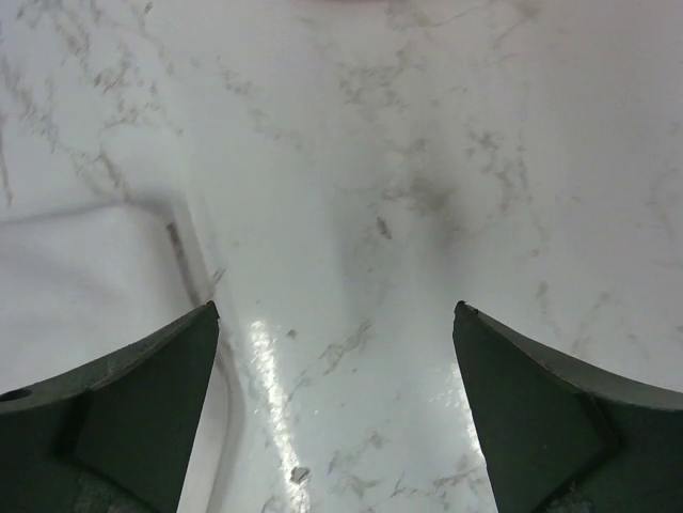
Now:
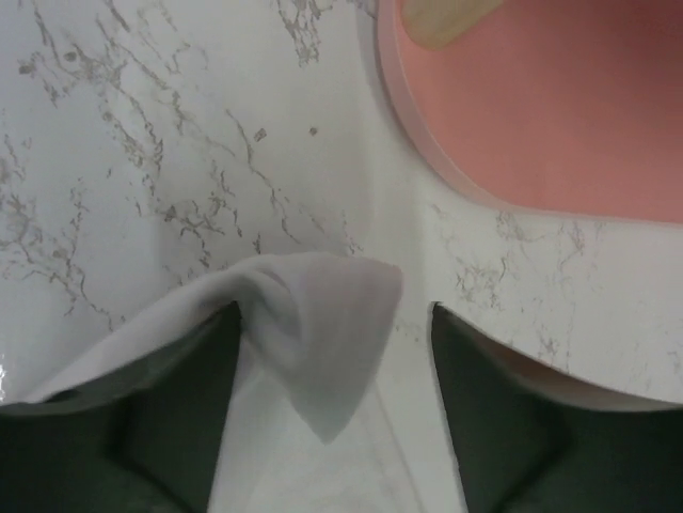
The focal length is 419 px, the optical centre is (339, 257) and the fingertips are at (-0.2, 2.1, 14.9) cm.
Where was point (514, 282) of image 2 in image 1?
[420, 74]
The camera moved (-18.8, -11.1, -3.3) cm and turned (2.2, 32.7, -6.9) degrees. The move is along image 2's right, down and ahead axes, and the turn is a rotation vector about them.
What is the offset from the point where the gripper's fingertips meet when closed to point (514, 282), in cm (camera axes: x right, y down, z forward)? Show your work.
In image 1: (420, 74)
Lens distortion: small
With the camera's turn undone = (420, 74) rotated by (-2.2, -32.7, 6.9) degrees = (195, 82)
Shift in x = 195 - 514 = -319 px
Pixels from centre = 195 - 339 = -144 px
Depth = (focal length × move right - pixels from centre × move ahead) / shift = (419 × (-18.8) - (-144) × (-3.3)) / (-319) = (-7877.2 - 475.2) / (-319) = -8352.4 / (-319) = 26.2 cm
Right of the camera ≈ 11.1 cm
Down from the camera ≈ 1.6 cm
From the fingertips = (right, down, depth) - fingertips = (11.1, 1.6, 26.2) - (-0.2, 2.1, 14.9) = (11.3, -0.5, 11.3) cm
Between the fingers? no
